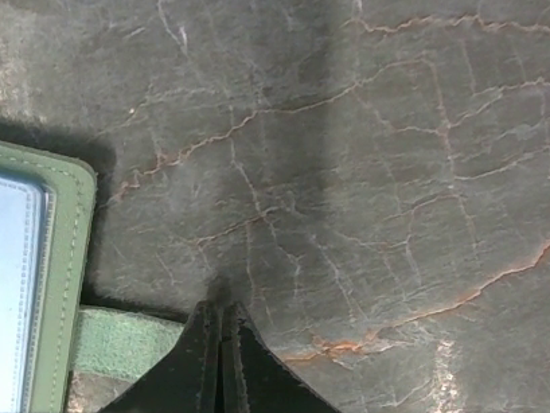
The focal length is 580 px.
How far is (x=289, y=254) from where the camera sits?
0.148 meters

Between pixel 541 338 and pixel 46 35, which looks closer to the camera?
pixel 46 35

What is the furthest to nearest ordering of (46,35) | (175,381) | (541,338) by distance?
(541,338), (46,35), (175,381)

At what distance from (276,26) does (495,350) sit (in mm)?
112

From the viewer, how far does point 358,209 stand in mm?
144

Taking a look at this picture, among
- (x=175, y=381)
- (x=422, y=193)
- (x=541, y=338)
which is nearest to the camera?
(x=175, y=381)

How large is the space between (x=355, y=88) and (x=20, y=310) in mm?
96

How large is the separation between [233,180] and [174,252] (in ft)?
0.080

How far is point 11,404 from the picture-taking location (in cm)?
15.1

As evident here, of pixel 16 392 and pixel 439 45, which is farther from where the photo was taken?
pixel 16 392

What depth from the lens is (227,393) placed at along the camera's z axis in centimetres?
8.7

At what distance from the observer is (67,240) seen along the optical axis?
0.440 feet

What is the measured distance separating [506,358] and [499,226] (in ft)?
0.151

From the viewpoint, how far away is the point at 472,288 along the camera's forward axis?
0.159m

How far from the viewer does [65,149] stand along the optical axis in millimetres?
129

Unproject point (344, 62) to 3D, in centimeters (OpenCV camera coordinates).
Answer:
(1.4, -3.0, 12.7)

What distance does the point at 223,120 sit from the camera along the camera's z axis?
0.427 ft

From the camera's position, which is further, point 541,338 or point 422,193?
point 541,338

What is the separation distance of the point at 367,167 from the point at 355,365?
62 mm

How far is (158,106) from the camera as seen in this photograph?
0.127m

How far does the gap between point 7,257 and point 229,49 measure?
0.070 metres

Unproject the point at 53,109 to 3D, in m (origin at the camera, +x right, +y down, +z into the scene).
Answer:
(-0.049, -0.021, 0.125)

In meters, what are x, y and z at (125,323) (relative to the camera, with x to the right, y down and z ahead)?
(-0.040, 0.031, 0.149)
